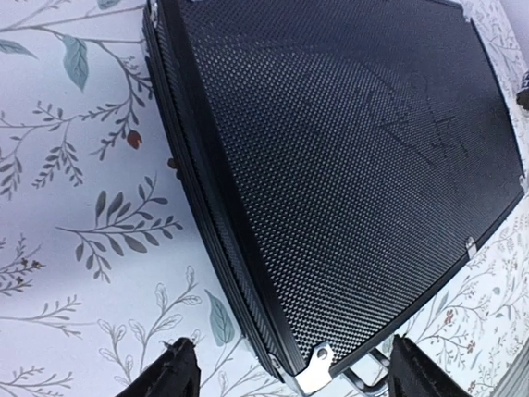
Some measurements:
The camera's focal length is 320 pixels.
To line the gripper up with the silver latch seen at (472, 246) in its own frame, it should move 4.8 inches right and 1.1 inches down.
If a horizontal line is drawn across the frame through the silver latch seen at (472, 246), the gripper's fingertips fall below it.
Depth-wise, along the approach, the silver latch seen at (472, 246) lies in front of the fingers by 3.8 inches.
